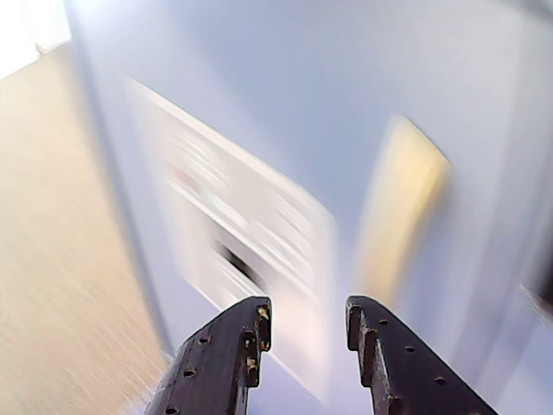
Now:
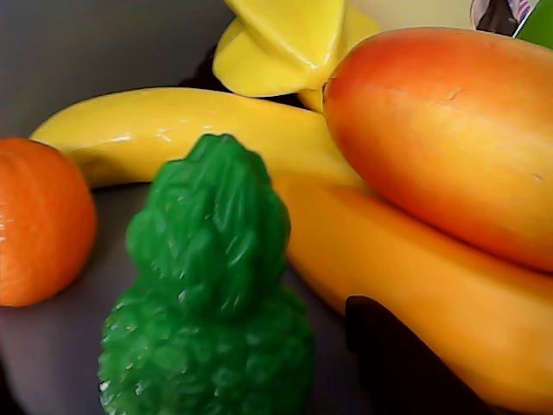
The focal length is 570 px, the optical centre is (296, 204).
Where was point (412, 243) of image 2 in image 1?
out of view
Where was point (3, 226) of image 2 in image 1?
out of view
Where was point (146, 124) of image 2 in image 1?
out of view
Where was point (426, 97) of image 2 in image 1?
out of view
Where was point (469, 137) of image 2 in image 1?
out of view
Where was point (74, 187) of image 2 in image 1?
out of view
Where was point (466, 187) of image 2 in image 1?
out of view
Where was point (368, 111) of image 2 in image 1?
out of view
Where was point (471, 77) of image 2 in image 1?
out of view
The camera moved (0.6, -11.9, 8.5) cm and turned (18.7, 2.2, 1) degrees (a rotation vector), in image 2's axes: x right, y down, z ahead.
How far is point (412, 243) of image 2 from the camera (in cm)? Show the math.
In image 1: out of view, so can't triangulate
Depth ~ 13.7 cm
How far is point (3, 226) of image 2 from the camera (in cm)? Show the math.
In image 1: out of view, so can't triangulate
Depth ~ 14.5 cm
